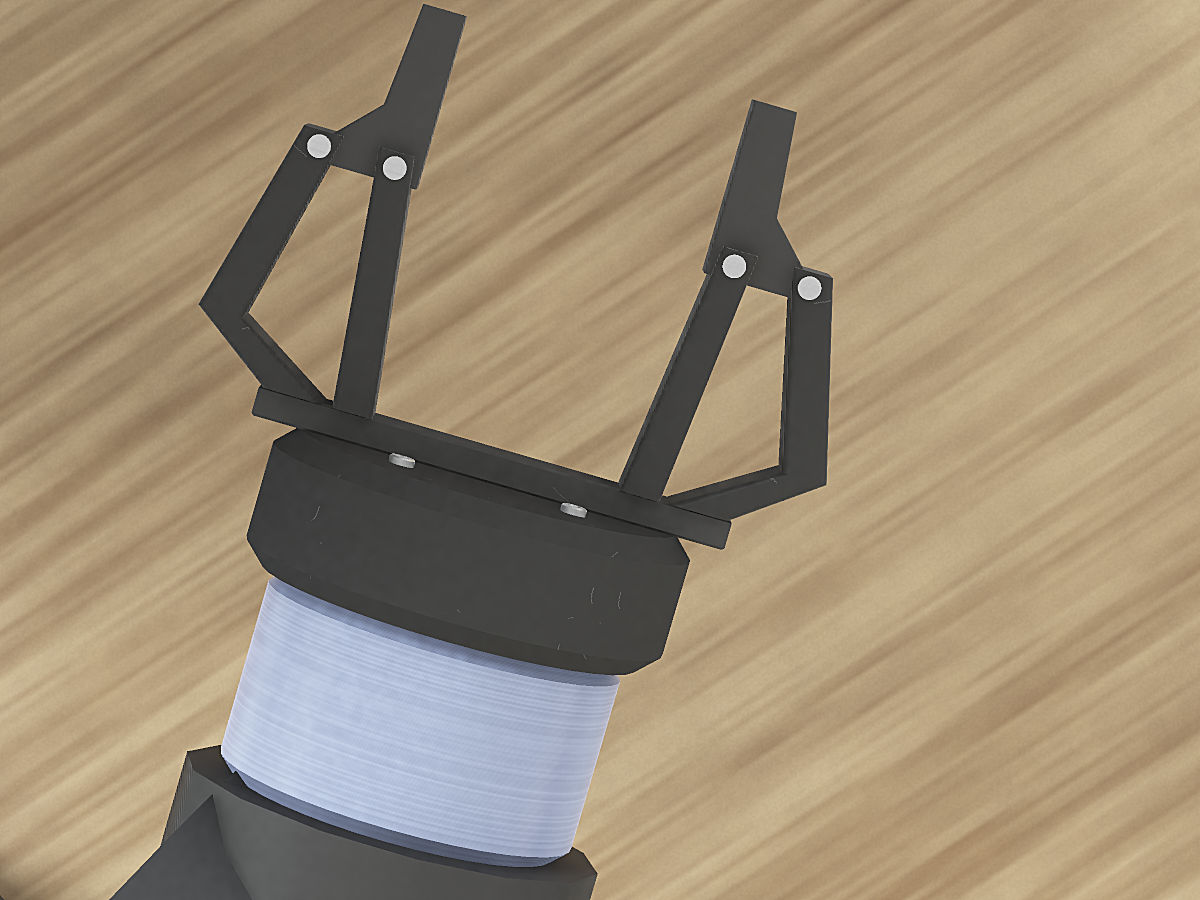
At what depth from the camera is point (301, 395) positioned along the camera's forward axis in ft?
2.89

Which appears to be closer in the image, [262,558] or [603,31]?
[262,558]

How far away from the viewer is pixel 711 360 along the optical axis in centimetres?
88.0

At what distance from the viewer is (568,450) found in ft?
3.90

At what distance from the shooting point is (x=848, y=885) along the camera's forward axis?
3.894 feet

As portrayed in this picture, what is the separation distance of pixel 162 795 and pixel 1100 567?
0.820 feet

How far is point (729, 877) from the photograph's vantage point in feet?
3.90

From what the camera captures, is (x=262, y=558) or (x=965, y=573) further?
(x=965, y=573)

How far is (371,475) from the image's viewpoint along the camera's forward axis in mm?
858

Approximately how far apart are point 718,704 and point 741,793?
0.93 inches

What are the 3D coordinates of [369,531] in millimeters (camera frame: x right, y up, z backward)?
(-43, -15, -855)

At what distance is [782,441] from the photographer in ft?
2.92

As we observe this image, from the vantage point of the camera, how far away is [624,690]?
46.79 inches

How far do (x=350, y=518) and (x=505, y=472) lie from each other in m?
0.04

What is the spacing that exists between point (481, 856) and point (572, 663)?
0.04 meters

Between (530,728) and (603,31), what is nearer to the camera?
(530,728)

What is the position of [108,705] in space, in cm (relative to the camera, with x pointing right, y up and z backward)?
(-12.7, -6.6, -119.0)

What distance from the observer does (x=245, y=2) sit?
3.913ft

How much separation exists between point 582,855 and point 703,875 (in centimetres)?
27.9

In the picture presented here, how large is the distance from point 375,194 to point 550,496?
0.07 metres

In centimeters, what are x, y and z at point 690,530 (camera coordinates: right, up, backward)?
(1.7, -1.6, -88.7)
